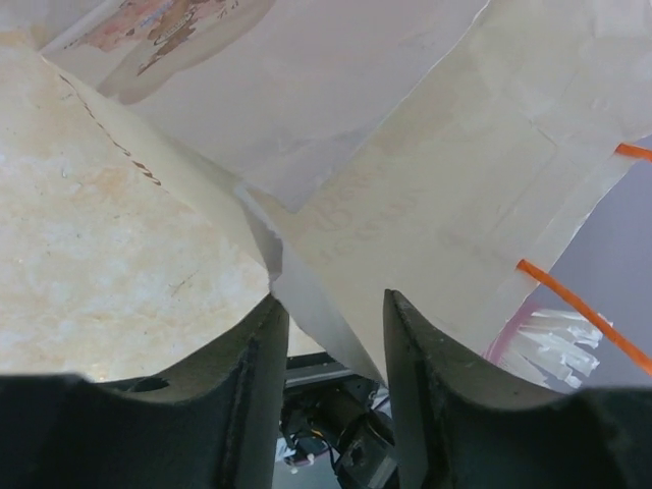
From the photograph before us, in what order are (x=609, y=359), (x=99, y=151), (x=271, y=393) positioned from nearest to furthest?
1. (x=271, y=393)
2. (x=99, y=151)
3. (x=609, y=359)

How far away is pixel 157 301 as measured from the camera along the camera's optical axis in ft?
1.247

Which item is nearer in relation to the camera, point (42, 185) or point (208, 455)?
point (208, 455)

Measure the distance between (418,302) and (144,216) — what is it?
241 mm

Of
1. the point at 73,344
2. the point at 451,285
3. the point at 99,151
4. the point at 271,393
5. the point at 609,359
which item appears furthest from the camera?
the point at 609,359

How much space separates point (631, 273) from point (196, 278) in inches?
23.18

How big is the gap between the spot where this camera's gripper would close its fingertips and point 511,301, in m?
0.078

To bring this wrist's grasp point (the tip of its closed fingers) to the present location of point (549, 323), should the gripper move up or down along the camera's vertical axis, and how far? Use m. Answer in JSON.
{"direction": "down", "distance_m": 0.069}

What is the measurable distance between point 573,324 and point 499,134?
1.131ft

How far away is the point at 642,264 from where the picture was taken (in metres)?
0.600

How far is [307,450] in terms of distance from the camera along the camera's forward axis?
60.7cm

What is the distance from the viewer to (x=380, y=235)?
217 millimetres

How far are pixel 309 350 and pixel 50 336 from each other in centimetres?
28.0

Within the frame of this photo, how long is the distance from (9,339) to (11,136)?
14.8 centimetres

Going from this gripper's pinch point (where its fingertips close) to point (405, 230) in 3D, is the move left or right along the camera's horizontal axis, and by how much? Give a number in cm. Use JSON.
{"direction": "right", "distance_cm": 3.6}

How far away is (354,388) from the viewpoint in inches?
23.55

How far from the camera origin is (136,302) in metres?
0.368

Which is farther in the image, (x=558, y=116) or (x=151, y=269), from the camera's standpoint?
(x=151, y=269)

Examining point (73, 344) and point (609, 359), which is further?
point (609, 359)

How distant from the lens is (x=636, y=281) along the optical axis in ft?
1.983

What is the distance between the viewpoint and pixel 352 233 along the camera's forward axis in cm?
22.2

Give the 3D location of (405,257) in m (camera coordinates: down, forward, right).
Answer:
(0.006, 0.207, 0.038)

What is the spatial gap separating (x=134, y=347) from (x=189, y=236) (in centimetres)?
10.9

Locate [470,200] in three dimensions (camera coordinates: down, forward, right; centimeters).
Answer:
(-2.1, 20.4, 6.7)

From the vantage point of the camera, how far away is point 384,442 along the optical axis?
479 millimetres

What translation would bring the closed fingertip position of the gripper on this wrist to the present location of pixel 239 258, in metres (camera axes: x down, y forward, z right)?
(-0.006, 0.266, -0.084)

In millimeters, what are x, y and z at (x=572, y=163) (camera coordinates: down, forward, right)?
(-36, 195, 111)
